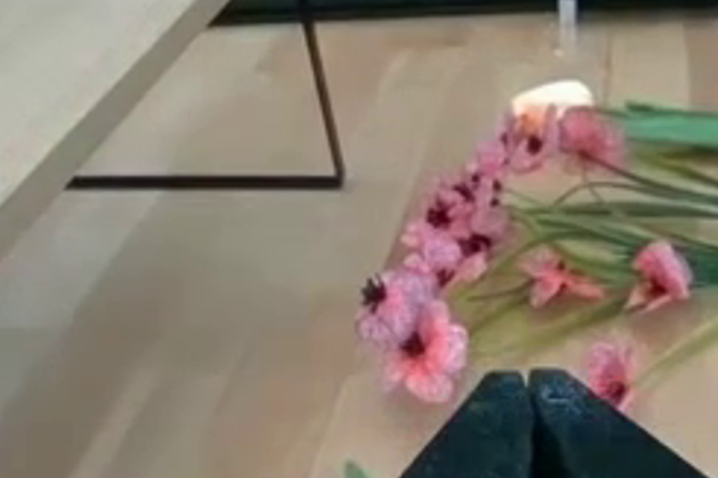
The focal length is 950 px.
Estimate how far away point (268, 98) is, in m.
0.60
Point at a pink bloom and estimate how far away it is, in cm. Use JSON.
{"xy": [423, 368], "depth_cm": 34.5}
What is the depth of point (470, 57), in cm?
60.9
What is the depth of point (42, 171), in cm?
25.3
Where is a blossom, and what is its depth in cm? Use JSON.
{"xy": [555, 277], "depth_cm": 39.1}
